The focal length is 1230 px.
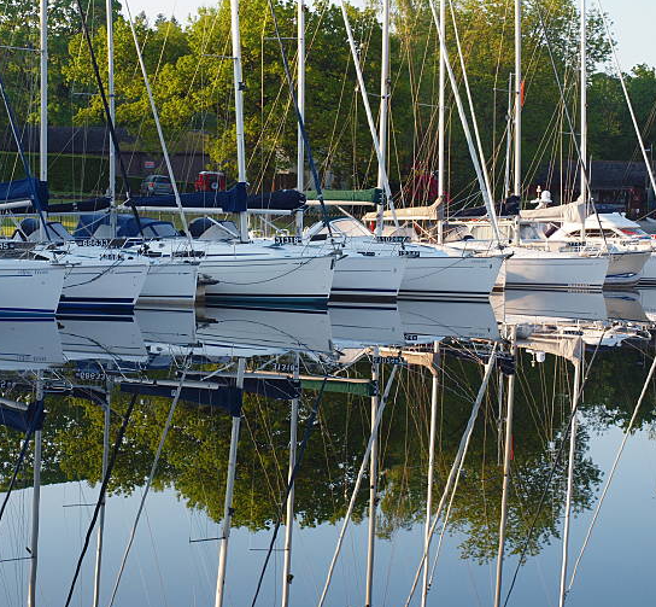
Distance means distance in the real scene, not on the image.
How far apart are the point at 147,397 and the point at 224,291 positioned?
15.3 meters

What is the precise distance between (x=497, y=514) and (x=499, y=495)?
2.04 ft

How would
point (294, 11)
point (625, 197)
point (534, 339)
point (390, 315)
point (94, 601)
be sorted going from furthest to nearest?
point (625, 197) > point (294, 11) > point (390, 315) > point (534, 339) > point (94, 601)

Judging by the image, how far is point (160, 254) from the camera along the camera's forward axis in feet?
98.0

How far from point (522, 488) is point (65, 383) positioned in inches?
295

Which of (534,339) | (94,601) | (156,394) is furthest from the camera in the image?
(534,339)

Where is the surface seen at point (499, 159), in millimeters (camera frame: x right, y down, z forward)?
(8704, -7268, 62019)

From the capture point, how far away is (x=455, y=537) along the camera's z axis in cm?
980

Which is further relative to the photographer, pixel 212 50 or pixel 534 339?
pixel 212 50

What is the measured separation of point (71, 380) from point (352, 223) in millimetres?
18217

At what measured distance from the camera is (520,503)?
35.5ft

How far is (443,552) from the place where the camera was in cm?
943

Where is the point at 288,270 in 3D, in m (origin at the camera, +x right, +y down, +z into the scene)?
(-0.96, -0.79, 29.93)

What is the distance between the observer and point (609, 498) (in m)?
11.3

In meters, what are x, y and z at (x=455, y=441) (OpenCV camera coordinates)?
(1.41, 1.52, 13.55)

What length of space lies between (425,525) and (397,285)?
22.1 meters

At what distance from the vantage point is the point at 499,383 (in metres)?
17.9

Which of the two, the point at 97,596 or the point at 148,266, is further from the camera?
the point at 148,266

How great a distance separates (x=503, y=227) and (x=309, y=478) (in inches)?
1204

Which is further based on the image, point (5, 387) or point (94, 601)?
point (5, 387)

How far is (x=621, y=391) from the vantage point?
1778 cm

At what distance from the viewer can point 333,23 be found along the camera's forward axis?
174 feet

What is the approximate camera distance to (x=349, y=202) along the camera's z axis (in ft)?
111
